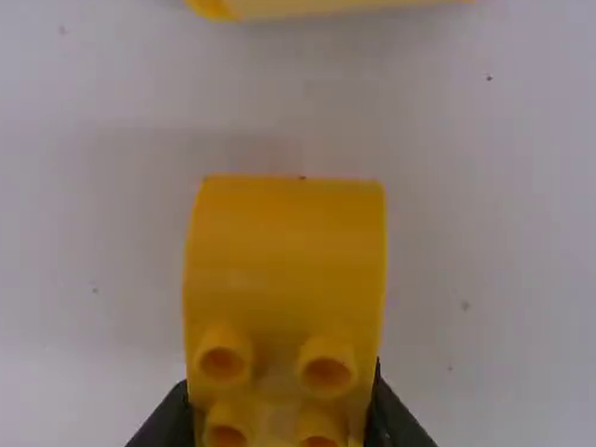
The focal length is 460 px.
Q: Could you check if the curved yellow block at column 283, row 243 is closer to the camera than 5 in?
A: yep
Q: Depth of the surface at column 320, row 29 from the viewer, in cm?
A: approximately 9.1 cm
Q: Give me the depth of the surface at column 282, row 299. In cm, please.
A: approximately 7.3 cm
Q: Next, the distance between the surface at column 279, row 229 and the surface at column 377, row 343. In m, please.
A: approximately 0.024 m
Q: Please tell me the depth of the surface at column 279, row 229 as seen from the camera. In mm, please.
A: approximately 75 mm
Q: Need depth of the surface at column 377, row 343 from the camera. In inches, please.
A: approximately 3.0 in
